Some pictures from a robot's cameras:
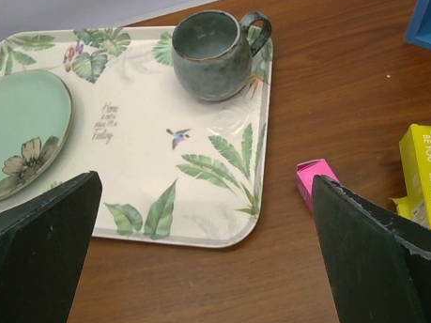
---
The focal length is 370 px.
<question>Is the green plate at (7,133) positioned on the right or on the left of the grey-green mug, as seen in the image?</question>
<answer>left</answer>
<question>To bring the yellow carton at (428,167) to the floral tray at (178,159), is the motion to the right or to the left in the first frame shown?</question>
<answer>left</answer>
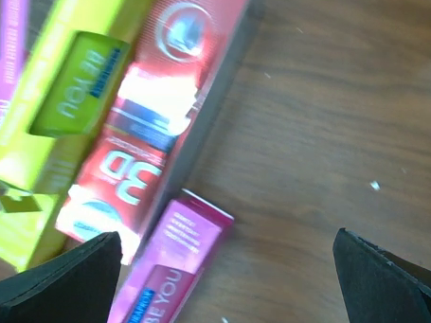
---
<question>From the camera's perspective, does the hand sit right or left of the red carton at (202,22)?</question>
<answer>right</answer>
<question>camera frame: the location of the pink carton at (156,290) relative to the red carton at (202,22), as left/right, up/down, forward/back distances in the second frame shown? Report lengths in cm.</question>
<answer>left 3.1, then down 16.6, then forward 2.1</answer>
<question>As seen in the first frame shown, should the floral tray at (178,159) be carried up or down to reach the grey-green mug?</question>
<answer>up</answer>
